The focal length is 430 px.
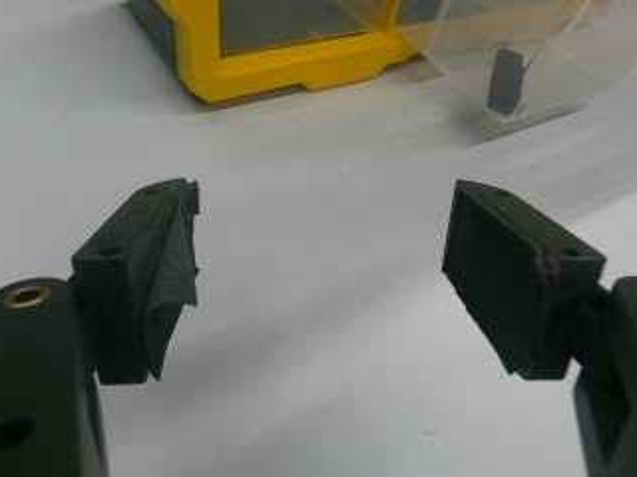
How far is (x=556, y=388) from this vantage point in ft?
0.55

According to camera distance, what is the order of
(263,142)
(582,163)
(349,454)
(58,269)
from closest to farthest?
1. (349,454)
2. (58,269)
3. (263,142)
4. (582,163)

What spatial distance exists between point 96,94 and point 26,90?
3.6 centimetres

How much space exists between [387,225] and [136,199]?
0.13m

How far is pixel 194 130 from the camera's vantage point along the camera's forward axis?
0.739ft

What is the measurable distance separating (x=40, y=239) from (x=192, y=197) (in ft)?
0.32

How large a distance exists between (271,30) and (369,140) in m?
0.08

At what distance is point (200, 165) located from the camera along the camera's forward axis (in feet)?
0.69

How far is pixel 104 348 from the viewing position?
0.08m

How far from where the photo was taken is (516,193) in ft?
0.78

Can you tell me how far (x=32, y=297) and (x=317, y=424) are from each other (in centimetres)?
10.1

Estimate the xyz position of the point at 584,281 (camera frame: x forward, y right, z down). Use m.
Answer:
(0.079, 0.047, 0.008)

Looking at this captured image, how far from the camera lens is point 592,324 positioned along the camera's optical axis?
0.08 metres

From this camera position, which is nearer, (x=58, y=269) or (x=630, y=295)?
(x=630, y=295)

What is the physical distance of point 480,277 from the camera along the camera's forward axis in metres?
0.10

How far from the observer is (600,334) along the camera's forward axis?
2.95 inches

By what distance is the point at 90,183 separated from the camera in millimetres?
190

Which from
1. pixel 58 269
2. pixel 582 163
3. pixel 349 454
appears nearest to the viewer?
pixel 349 454

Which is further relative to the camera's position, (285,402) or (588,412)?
(285,402)

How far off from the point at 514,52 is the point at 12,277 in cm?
24.4

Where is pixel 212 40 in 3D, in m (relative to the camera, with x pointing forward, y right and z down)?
(0.202, -0.051, -0.094)

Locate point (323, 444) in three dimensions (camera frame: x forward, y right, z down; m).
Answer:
(0.140, 0.001, 0.067)

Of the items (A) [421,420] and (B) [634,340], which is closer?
(B) [634,340]
